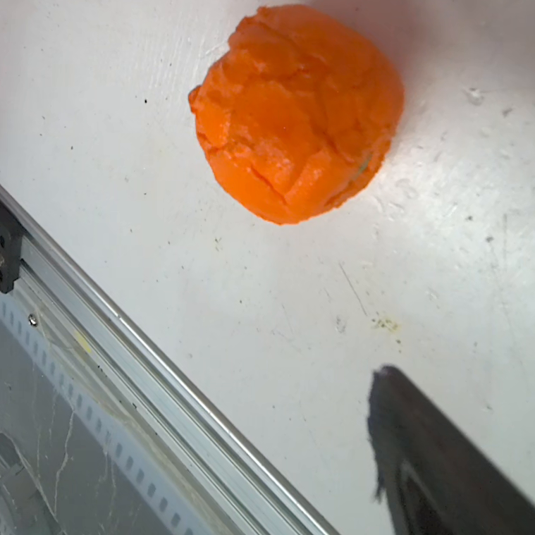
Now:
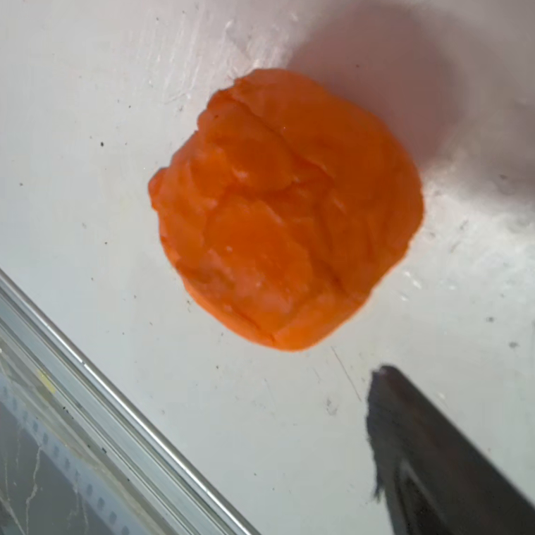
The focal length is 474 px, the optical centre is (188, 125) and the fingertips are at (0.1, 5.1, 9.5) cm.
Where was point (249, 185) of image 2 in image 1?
[266, 72]
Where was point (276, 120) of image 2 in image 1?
[288, 31]
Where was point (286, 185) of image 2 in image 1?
[294, 70]
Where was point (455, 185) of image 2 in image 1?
[436, 101]
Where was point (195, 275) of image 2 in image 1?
[223, 149]
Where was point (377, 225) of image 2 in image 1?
[362, 104]
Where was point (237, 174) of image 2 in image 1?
[257, 65]
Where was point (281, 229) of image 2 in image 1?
[289, 101]
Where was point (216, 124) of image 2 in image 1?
[242, 37]
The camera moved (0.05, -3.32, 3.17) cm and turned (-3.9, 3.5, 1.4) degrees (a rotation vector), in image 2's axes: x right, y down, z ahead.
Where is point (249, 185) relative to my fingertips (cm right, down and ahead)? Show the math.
In image 1: (266, 72)
Lens distortion: small
Without the rotation = (266, 72) rotated by (3.9, -3.5, -1.4) degrees = (235, 38)
Shift in y = 38 − 185 = -147 px
Pixels from centre = 38 − 125 = -87 px
Depth = (focal length × move down − pixels from centre × move ahead) / shift = (474 × (-3.32) − (-87) × 3.17) / (-147) = (-1573.68 − (-275.79)) / (-147) = -1297.89 / (-147) = 8.8 cm
Right of the camera = (x − centre x) × depth / focal length = (249 − 188) × 8.8 / 474 = 1.1 cm
Down from the camera = (y − centre y) × depth / focal length = (185 − 125) × 8.8 / 474 = 1.1 cm
From the fingertips = (right, down, depth) − fingertips = (1.1, 1.1, 8.8) − (0.1, 5.1, 9.5) = (1.0, -4.0, -0.7) cm
Is that point where the fingertips would close? no
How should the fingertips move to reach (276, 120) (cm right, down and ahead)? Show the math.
In image 1: (288, 31)
Lens distortion: small
Without the rotation = (288, 31) rotated by (3.9, -3.5, -1.4) degrees = (257, -4)
Shift in y = -4 − 120 = -124 px
Pixels from centre = -4 − 125 = -129 px
Depth = (focal length × move down − pixels from centre × move ahead) / shift = (474 × (-3.32) − (-129) × 3.17) / (-124) = (-1573.68 − (-408.93)) / (-124) = -1164.75 / (-124) = 9.4 cm
Right of the camera = (x − centre x) × depth / focal length = (276 − 188) × 9.4 / 474 = 1.7 cm
Down from the camera = (y − centre y) × depth / focal length = (120 − 125) × 9.4 / 474 = -0.1 cm
From the fingertips = (right, down, depth) − fingertips = (1.7, -0.1, 9.4) − (0.1, 5.1, 9.5) = (1.6, -5.2, -0.1) cm
Is that point where the fingertips would close? no
